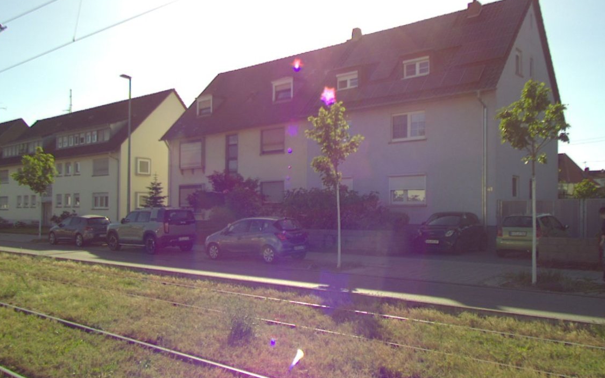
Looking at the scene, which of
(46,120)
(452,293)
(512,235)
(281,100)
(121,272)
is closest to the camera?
(452,293)

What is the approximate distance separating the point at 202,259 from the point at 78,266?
4.91 metres

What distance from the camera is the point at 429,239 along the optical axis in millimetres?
19471

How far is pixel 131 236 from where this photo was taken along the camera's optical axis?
2155 cm

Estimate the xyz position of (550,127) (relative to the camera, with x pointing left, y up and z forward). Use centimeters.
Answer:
(-541, 130, 1202)

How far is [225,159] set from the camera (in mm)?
32702

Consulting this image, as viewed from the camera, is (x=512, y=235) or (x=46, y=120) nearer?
(x=512, y=235)

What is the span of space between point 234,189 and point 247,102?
10.8 metres

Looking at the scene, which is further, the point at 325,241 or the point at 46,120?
the point at 46,120

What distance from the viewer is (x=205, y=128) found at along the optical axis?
33.5 meters

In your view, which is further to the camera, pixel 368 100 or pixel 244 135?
pixel 244 135

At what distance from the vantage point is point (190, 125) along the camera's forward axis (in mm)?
35342

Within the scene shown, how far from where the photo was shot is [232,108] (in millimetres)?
33959

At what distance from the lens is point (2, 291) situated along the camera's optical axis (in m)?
9.52

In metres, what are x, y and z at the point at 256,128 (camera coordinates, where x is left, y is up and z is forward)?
(2.69, 3.40, 31.09)

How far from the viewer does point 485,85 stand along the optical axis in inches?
873

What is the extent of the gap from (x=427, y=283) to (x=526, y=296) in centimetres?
260

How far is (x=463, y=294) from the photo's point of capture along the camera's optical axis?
33.9ft

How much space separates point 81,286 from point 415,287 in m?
6.79

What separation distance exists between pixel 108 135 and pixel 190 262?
2779 centimetres

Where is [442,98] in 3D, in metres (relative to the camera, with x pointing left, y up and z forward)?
(-6.09, 3.86, 23.83)

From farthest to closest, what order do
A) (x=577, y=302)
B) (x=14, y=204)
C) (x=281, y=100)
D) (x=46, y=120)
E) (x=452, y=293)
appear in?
(x=46, y=120) > (x=14, y=204) > (x=281, y=100) > (x=452, y=293) > (x=577, y=302)

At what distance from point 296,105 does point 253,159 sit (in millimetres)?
4108
